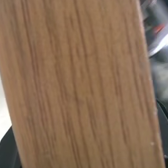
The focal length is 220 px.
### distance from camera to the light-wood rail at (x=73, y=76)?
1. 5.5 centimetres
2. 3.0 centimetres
1. 5.5 centimetres

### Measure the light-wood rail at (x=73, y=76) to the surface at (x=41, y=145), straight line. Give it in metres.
0.020 metres

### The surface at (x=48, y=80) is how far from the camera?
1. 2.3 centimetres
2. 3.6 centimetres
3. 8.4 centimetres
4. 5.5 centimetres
4. 5.5 centimetres

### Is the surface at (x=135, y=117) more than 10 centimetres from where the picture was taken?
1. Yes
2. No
2. No

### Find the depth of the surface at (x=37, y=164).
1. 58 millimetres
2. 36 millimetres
1. 58 millimetres

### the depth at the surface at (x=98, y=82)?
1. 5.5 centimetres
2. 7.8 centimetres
1. 5.5 centimetres

